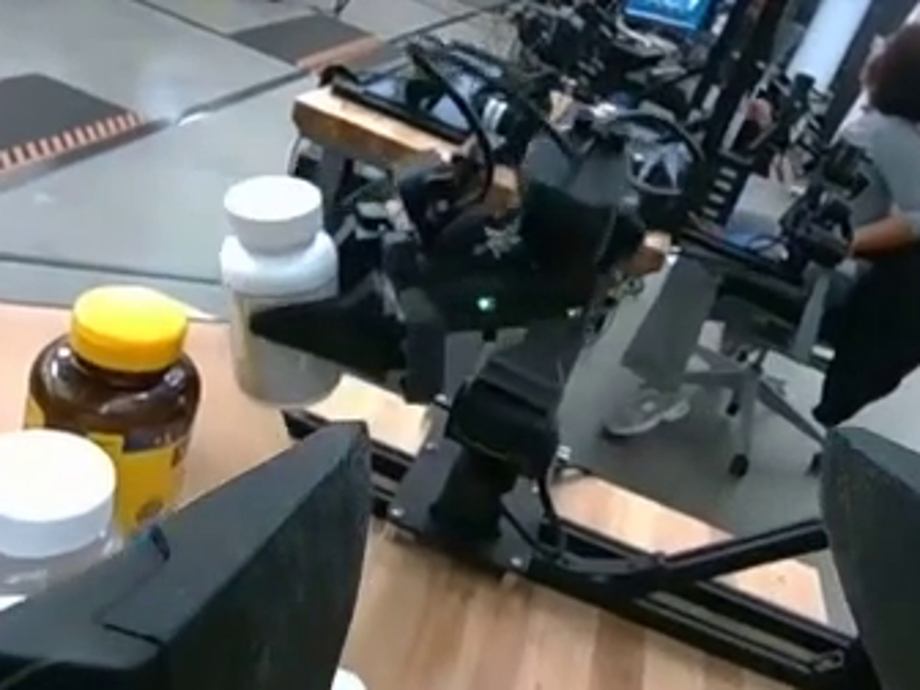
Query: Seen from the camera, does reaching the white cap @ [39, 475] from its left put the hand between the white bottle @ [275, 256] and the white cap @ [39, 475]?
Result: no
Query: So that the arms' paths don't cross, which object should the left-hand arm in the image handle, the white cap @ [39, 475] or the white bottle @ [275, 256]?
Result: the white cap
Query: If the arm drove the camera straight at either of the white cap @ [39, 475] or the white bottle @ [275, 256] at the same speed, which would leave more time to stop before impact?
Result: the white bottle
